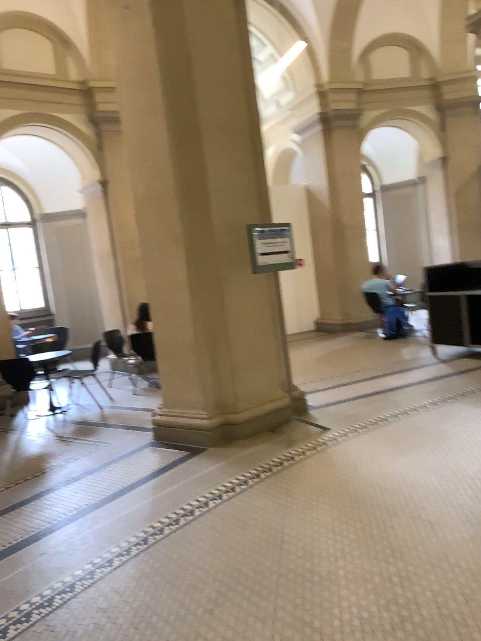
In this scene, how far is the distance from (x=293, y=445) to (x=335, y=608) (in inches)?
81.3

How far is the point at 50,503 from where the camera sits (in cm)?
374

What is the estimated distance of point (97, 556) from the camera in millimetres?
2926

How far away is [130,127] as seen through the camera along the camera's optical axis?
469cm

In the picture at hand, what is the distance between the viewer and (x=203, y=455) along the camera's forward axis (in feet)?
14.2

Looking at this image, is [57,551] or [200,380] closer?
[57,551]

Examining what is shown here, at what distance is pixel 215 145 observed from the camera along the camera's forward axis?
4.61m

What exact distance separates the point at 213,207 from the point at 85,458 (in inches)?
95.1

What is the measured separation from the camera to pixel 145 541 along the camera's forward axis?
3012 millimetres

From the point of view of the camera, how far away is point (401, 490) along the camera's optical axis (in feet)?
10.7

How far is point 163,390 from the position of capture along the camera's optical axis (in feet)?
15.9

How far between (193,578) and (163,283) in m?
2.65

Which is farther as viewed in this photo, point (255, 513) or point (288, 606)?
point (255, 513)

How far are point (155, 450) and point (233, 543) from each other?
72.9 inches

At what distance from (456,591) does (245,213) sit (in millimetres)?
3354

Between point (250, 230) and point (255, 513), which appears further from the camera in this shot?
point (250, 230)

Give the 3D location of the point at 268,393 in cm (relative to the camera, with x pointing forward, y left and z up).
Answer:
(493, -25, -69)

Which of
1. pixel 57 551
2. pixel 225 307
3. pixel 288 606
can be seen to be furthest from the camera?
pixel 225 307

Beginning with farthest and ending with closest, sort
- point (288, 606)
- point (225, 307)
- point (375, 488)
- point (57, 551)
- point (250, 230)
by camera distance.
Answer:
point (225, 307), point (250, 230), point (375, 488), point (57, 551), point (288, 606)

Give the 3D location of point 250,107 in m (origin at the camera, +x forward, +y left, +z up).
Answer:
(4.82, -0.08, 1.90)

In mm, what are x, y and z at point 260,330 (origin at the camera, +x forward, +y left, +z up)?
(4887, -174, -109)

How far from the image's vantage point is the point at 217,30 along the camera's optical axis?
459cm

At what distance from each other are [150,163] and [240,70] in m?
1.17
